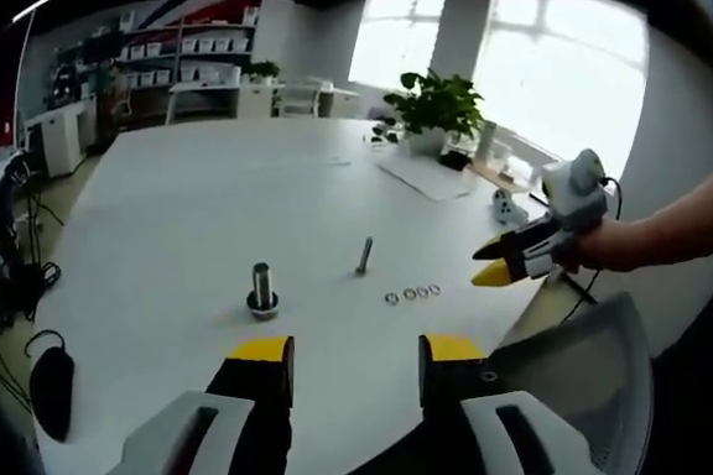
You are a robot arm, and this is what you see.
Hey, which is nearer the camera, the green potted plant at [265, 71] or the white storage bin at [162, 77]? the green potted plant
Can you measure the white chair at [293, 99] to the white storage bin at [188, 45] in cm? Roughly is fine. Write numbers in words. two hundred eighty-two centimetres
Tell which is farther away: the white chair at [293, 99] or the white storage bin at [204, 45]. the white storage bin
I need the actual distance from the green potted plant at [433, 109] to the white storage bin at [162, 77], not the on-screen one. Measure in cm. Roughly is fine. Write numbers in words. four hundred eighty-six centimetres
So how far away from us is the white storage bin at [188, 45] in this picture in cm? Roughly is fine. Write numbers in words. three hundred nineteen centimetres
